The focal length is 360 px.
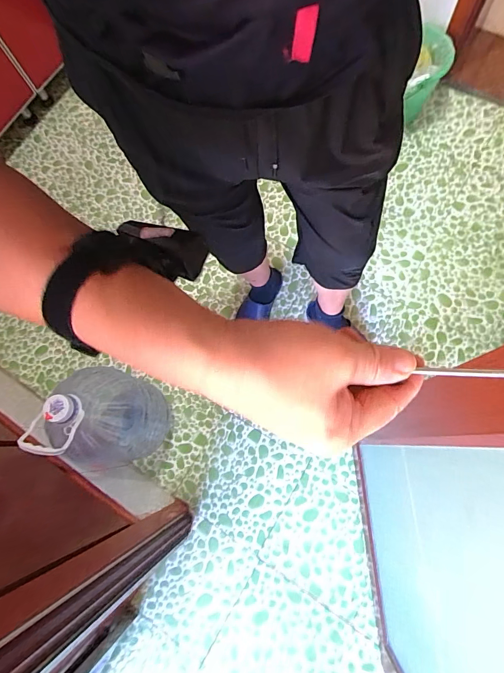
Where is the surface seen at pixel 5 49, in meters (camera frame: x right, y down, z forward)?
(-0.810, -0.943, 1.197)

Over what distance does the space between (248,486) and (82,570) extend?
58.6cm

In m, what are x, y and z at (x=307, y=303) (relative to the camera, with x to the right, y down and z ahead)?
(0.185, -0.109, 1.210)

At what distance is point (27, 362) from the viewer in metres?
1.17

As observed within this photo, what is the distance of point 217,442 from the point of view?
1106mm

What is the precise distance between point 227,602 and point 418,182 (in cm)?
142.5

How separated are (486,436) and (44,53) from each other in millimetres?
1858

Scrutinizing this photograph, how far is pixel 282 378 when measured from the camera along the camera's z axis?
0.20 meters

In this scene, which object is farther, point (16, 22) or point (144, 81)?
point (16, 22)

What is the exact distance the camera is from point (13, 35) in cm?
123.8

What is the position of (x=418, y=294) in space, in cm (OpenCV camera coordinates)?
(53.6, -13.3, 116.9)

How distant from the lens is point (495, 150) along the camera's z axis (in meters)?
1.25

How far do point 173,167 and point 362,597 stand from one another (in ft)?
3.57

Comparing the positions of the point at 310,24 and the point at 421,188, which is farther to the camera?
the point at 421,188

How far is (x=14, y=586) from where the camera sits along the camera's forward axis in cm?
43.3

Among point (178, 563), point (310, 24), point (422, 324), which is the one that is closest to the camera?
point (310, 24)

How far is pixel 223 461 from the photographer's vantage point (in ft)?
3.55

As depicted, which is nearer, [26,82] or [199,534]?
[199,534]

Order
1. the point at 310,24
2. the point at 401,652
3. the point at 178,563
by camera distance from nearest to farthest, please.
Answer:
1. the point at 310,24
2. the point at 401,652
3. the point at 178,563

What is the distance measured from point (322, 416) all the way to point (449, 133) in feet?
4.86

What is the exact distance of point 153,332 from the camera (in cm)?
20.3

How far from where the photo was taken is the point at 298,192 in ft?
2.04

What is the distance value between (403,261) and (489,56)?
83.4 centimetres
